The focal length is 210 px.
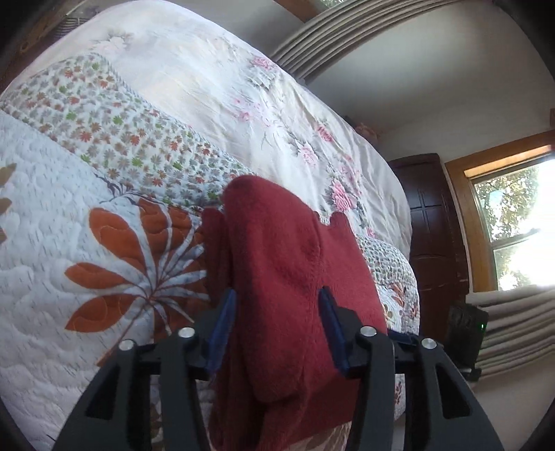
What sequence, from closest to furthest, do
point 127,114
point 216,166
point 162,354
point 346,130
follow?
point 162,354 < point 127,114 < point 216,166 < point 346,130

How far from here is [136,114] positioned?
183mm

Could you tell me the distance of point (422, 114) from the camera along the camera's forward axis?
141.4 cm

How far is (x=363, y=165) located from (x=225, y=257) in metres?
1.020

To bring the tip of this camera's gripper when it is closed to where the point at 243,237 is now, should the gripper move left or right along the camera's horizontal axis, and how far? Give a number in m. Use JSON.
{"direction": "left", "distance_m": 0.027}

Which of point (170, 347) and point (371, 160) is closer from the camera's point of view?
point (170, 347)

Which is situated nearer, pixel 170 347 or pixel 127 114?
pixel 170 347

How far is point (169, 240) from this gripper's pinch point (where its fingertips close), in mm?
89

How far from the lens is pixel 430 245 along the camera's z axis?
109.4cm

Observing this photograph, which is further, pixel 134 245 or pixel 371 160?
pixel 371 160

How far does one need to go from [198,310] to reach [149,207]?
0.304ft

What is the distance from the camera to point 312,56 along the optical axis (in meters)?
1.053

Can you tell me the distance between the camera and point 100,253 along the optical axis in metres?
0.100

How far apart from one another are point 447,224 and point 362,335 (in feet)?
4.831

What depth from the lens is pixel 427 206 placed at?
118.5cm

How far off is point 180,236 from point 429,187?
5.309 ft

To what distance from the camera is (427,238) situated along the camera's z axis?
1.120m

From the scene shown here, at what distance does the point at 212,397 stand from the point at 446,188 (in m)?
1.683

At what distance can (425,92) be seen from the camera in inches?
46.10

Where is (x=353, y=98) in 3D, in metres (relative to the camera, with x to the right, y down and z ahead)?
(0.635, -1.146, 1.412)

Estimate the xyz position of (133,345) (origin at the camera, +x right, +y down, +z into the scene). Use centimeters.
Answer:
(-5.8, 4.4, 6.3)

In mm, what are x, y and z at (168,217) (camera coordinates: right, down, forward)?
(-91, -16, 160)

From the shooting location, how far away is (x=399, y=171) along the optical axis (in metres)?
1.395

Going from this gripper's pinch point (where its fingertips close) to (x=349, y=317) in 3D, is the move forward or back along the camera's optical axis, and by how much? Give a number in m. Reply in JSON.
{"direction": "back", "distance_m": 0.041}

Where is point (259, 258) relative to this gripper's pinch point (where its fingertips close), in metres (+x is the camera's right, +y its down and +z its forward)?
(-0.013, -0.018, 0.031)

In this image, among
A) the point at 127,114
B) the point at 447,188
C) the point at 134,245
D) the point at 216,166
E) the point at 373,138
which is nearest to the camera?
the point at 134,245

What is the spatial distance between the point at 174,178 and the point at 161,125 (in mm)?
81
